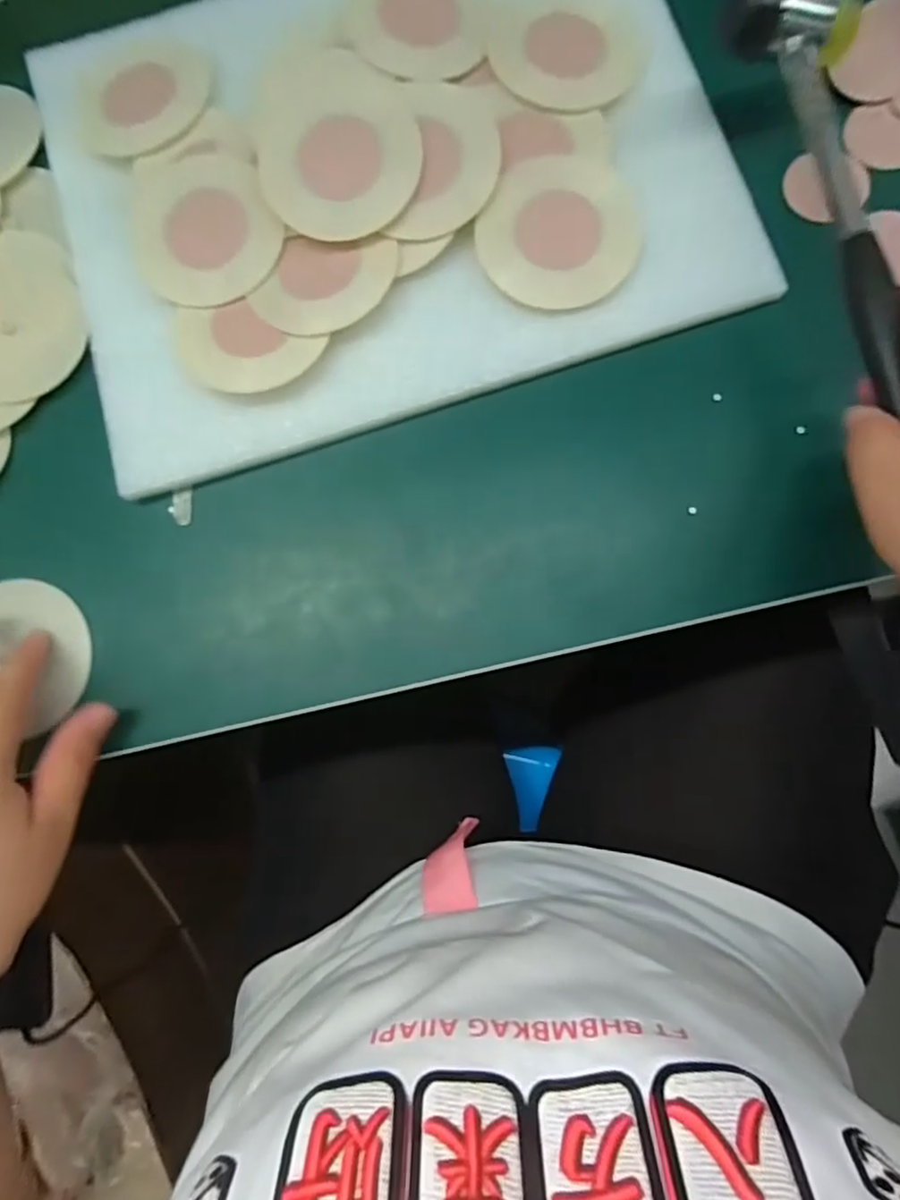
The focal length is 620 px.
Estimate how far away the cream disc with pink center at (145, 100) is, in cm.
36.7
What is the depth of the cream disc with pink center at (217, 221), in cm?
34.7
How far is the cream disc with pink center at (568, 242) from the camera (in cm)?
33.4
